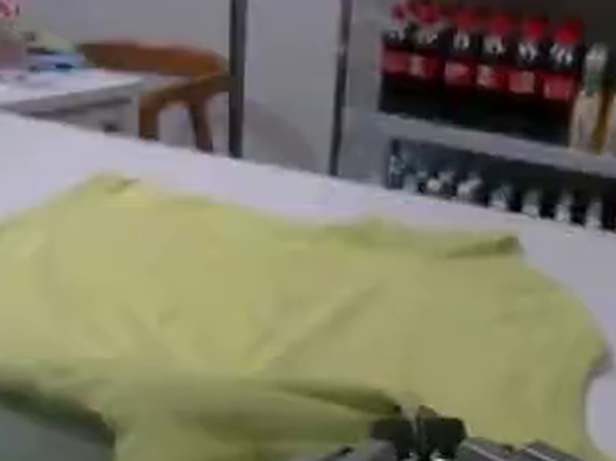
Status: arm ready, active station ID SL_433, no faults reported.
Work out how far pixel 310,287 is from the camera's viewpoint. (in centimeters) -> 52.8cm
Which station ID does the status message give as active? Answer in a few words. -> SL_433
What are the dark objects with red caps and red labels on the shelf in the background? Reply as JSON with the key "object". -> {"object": "bottles of soda"}
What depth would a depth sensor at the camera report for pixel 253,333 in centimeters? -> 45.8cm
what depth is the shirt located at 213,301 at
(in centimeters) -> 49.9cm
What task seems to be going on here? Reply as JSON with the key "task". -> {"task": "folding or spreading out a garment"}
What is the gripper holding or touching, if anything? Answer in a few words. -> yellow-green cloth
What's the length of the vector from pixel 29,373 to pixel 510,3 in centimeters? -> 156.8cm
